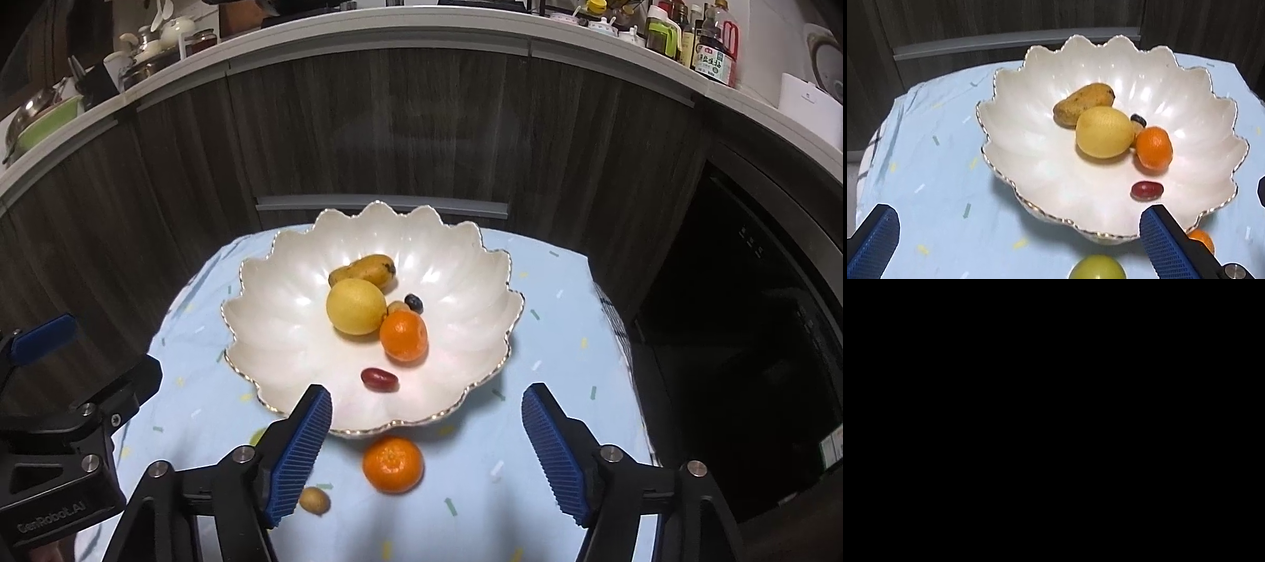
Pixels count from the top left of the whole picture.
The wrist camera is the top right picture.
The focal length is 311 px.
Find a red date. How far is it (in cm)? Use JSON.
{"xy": [1147, 191], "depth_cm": 27.8}
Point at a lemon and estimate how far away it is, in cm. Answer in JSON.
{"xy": [1105, 132], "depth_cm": 30.0}
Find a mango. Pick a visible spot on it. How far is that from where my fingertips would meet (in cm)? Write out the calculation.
Where the fingertips would meet: pixel (1019, 202), depth: about 13.1 cm
Mango: pixel (1084, 104), depth: about 34.6 cm
Forward = object depth - fingertip depth = 34.6 - 13.1 = 21.5 cm
Right of the fingertips: about 7.4 cm
Down from the fingertips: about -5.4 cm
Distance = sqrt(forward^2 + right^2 + down^2) = sqrt(21.5^2 + 7.4^2 + (-5.4)^2) = 23.4 cm
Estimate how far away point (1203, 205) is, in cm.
23.8
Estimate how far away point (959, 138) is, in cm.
37.0
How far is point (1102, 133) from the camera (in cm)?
30.0
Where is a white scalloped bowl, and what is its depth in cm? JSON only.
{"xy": [1024, 132], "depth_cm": 35.2}
